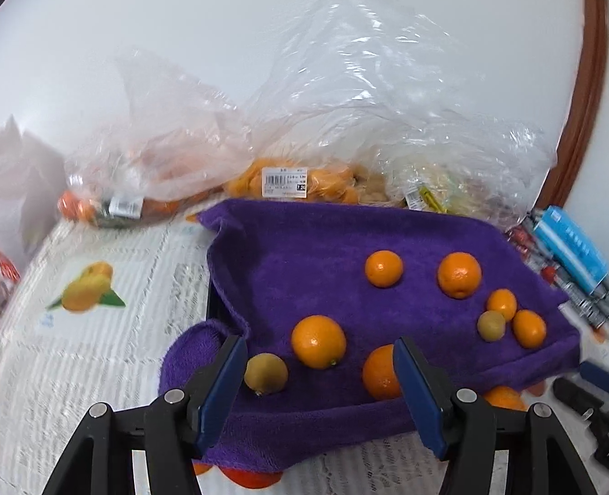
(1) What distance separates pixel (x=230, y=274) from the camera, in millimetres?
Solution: around 204mm
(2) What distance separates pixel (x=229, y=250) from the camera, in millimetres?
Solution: around 211mm
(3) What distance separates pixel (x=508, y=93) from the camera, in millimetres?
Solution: around 375mm
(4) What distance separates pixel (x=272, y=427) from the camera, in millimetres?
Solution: around 109mm
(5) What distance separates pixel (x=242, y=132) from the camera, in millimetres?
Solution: around 219mm
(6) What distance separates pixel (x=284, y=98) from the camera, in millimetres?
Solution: around 205mm
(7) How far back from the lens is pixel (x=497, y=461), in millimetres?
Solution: around 115mm
